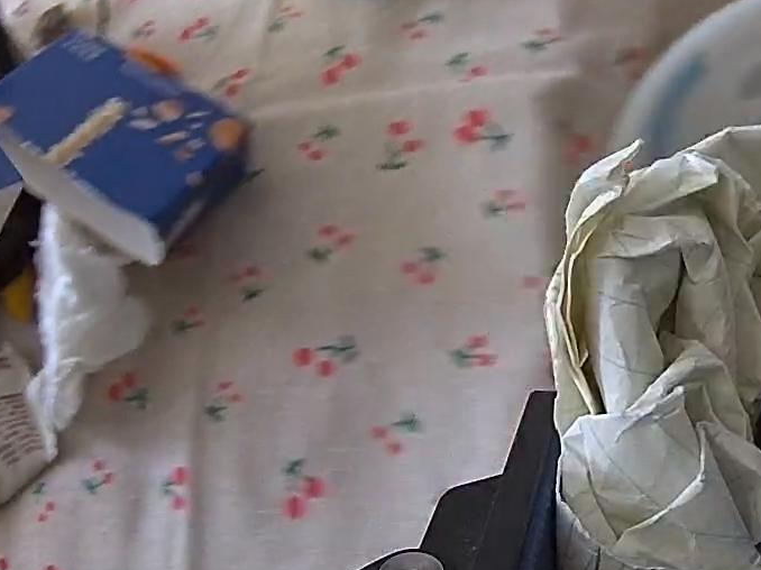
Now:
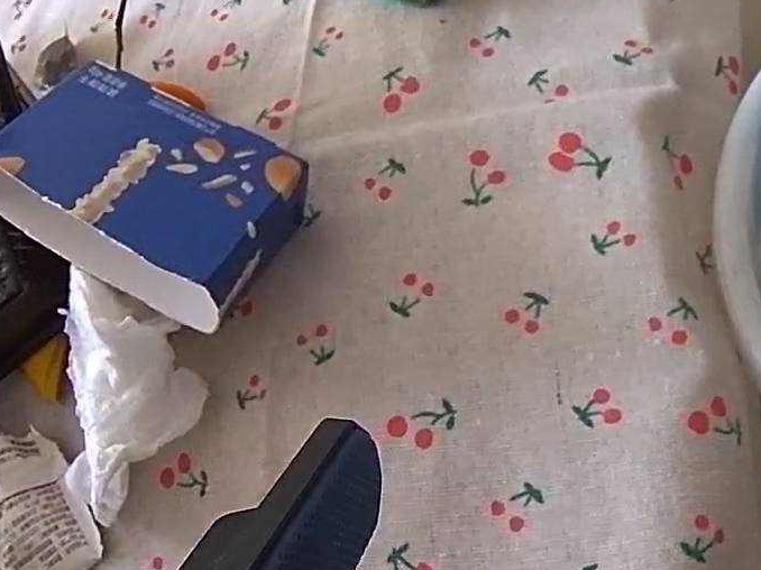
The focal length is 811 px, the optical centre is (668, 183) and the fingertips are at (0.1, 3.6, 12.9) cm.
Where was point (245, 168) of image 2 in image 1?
[197, 127]
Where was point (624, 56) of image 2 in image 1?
[536, 43]
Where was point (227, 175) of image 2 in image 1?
[179, 132]
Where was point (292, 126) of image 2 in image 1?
[246, 93]
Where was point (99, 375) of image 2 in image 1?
[61, 298]
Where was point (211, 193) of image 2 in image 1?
[163, 147]
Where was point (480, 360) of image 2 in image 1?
[381, 305]
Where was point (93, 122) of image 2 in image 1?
[71, 82]
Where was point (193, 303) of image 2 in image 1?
[142, 240]
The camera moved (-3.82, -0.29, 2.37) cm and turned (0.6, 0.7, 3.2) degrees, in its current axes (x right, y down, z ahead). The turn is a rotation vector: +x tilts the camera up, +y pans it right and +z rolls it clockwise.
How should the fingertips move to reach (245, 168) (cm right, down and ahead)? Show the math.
Same point in image 1: (197, 127)
Lens distortion: too large to triangulate
Depth ≈ 20.5 cm
Right of the camera ≈ -11.9 cm
Down from the camera ≈ -0.4 cm
Offset = (right, down, depth) - fingertips = (-11.9, -0.4, 20.5) - (0.1, 3.6, 12.9) = (-12.0, -4.0, 7.6) cm
Between the fingers? no
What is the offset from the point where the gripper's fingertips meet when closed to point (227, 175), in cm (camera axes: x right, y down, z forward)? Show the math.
Same point in image 1: (179, 132)
Lens distortion: too large to triangulate
Depth ≈ 20.1 cm
Right of the camera ≈ -12.2 cm
Down from the camera ≈ -0.2 cm
Offset = (right, down, depth) - fingertips = (-12.2, -0.2, 20.1) - (0.1, 3.6, 12.9) = (-12.3, -3.8, 7.2) cm
Between the fingers? no
